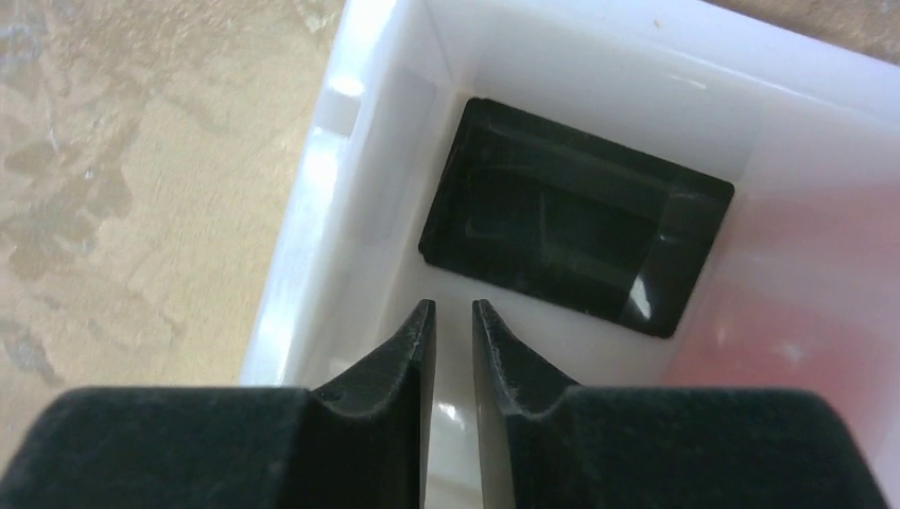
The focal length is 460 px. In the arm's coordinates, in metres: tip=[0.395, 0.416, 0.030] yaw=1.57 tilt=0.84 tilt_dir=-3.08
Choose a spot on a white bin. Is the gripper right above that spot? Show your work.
White bin: pixel (745, 101)
Going straight down, the gripper lands at: (455, 305)
Offset right in the picture ≈ 0.093 m
Offset up in the picture ≈ 0.065 m
Picture right, in the arm's axes = (cos(yaw), sin(yaw)) = (cos(1.57), sin(1.57)) = (0.001, 1.000)
Picture up, in the arm's axes = (-sin(yaw), cos(yaw)) = (-1.000, 0.001)
Move = offset right * picture right + offset up * picture up = 0.093 * (0.001, 1.000) + 0.065 * (-1.000, 0.001) = (-0.065, 0.093) m
Target = tip + move = (0.395, 0.416) + (-0.065, 0.093) = (0.330, 0.509) m
Length of the move = sqrt((-0.065)^2 + 0.093^2) = 0.113 m
Lined up (within 0.02 m)? 0.113 >= 0.02, so no
